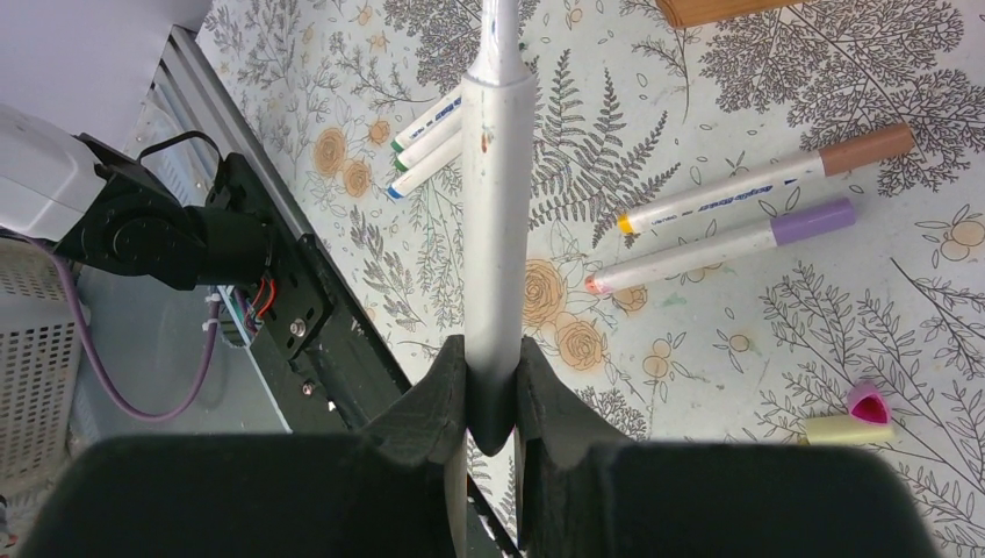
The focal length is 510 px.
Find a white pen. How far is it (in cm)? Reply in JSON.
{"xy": [494, 209], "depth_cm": 9.3}
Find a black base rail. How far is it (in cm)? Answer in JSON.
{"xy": [290, 314], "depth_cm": 40.6}
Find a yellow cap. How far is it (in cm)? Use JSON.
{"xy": [842, 430], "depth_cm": 20.5}
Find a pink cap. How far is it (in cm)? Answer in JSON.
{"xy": [869, 405], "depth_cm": 18.9}
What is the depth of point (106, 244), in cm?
31.4
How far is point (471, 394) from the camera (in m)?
0.118
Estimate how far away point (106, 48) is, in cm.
52.1
